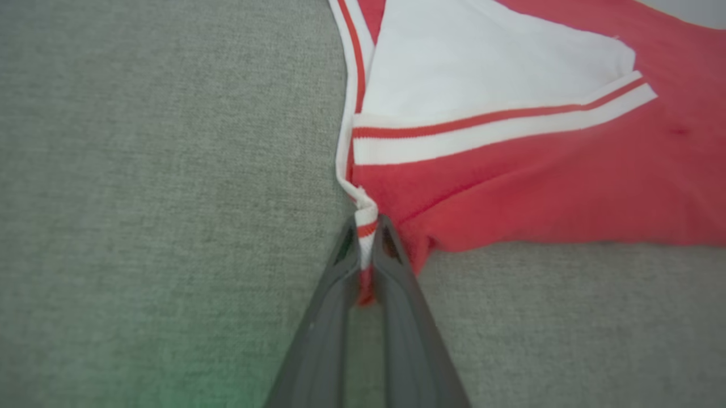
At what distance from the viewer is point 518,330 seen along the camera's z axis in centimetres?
9.8

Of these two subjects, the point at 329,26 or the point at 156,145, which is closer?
the point at 156,145

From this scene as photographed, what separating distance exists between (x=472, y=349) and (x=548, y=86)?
5.25 inches

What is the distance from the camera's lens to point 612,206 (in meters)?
0.120

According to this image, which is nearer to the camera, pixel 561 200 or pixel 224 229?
pixel 224 229

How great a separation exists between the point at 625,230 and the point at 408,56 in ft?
0.413

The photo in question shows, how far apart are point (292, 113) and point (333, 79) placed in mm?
25

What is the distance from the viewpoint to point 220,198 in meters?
0.092

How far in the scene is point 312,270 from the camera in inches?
3.57

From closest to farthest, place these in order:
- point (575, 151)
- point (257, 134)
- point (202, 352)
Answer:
point (202, 352) < point (257, 134) < point (575, 151)

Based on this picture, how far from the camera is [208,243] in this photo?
0.087 meters

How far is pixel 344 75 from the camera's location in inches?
4.61

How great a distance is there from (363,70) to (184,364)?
0.127 metres

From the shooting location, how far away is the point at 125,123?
0.093 m

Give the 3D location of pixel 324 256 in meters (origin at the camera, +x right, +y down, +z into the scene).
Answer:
(-0.013, 0.014, 0.093)

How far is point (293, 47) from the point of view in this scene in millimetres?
118

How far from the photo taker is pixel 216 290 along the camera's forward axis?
8.4 cm

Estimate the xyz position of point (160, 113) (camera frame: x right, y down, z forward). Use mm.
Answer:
(-74, -38, 97)

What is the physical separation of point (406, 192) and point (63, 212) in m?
0.113

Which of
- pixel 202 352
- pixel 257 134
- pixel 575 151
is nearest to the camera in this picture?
pixel 202 352

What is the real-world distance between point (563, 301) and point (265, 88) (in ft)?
0.472

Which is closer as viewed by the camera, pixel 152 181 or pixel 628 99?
pixel 152 181

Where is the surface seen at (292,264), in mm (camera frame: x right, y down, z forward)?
(-23, 16, 90)
